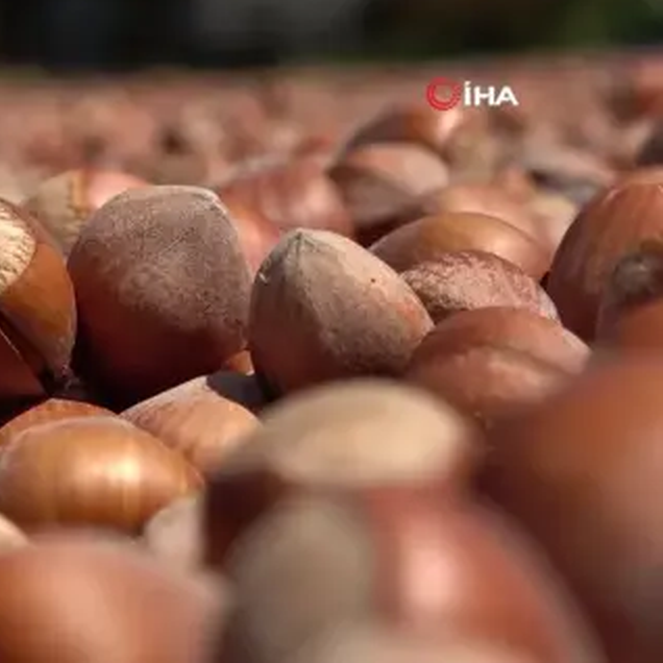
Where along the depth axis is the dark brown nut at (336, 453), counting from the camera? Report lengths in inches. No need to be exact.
8
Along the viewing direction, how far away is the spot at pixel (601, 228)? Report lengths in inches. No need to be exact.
11
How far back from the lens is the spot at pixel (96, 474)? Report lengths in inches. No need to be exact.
10
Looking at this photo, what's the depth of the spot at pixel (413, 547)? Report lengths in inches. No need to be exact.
7
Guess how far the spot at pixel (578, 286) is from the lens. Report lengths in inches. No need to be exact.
11
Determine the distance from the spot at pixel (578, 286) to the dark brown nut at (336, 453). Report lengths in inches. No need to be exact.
3
